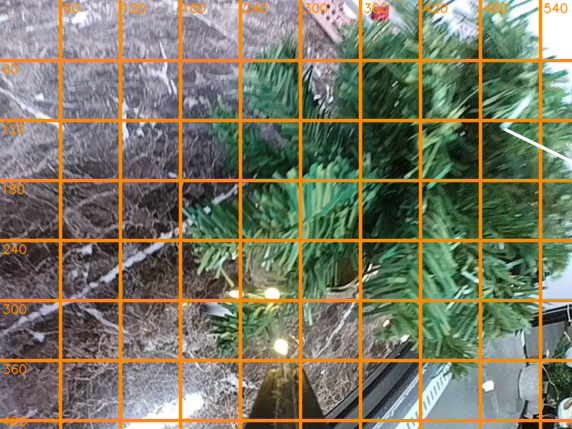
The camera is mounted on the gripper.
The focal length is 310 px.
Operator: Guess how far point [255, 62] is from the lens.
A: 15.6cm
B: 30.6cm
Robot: A: 15.6cm
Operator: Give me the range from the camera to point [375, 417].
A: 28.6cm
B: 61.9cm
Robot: A: 28.6cm
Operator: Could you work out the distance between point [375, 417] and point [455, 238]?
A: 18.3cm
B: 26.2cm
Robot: B: 26.2cm
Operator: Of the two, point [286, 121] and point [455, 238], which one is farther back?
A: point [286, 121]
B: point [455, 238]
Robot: A: point [286, 121]
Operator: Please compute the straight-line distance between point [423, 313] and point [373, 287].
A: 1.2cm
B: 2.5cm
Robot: B: 2.5cm
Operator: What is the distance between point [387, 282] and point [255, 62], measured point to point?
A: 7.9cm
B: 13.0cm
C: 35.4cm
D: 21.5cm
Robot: B: 13.0cm
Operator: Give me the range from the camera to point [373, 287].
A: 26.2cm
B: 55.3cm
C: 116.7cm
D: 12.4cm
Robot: D: 12.4cm
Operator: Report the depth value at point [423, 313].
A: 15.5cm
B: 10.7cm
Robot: B: 10.7cm
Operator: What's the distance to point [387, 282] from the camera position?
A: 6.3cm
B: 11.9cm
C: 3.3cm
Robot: B: 11.9cm
